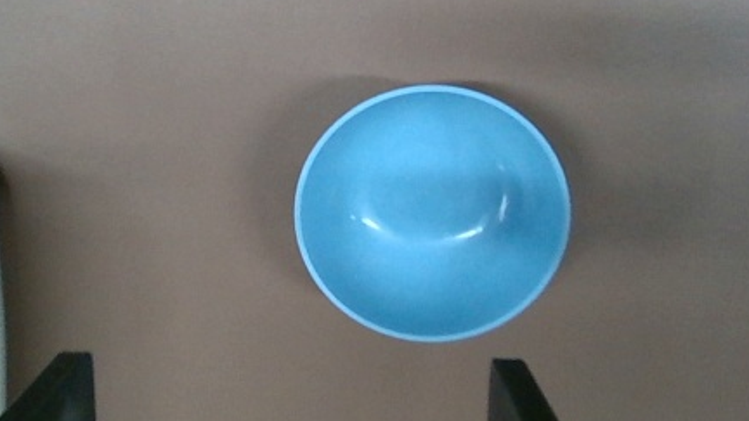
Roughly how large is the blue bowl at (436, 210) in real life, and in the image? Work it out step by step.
Physical size ≈ 13.6 cm
Opposite edges: (295, 213), (569, 213)
Size in the image = 569 − 295 = 274 px
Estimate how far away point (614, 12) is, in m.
0.350
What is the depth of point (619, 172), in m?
0.372
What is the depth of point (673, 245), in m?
0.378
